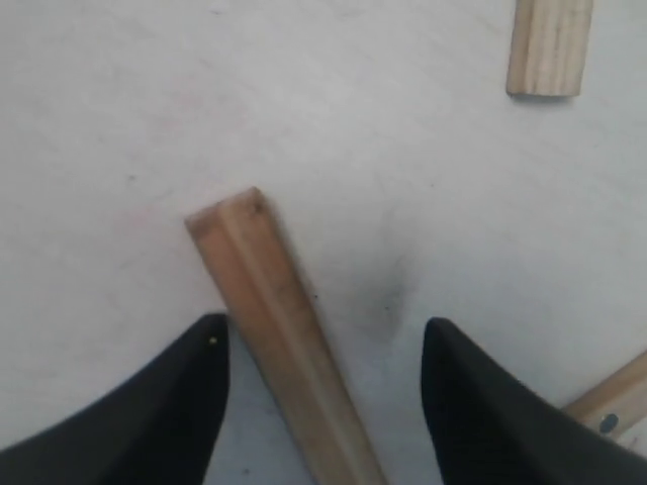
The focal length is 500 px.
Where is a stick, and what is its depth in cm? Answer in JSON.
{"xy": [246, 257], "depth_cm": 11.1}
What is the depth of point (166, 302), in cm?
11.7
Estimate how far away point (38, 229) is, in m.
0.105
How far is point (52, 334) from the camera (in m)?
0.111
